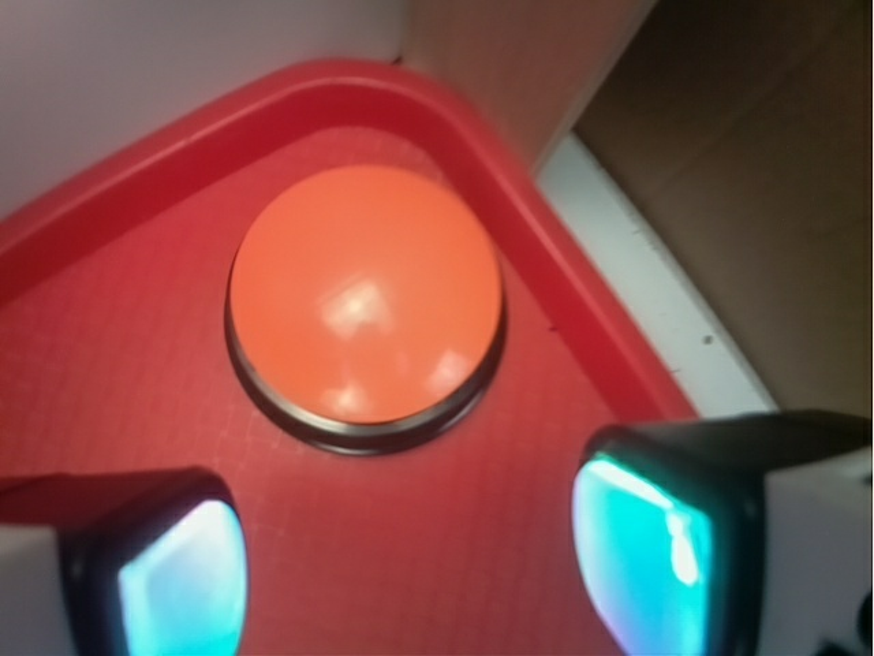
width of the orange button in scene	7.0 centimeters
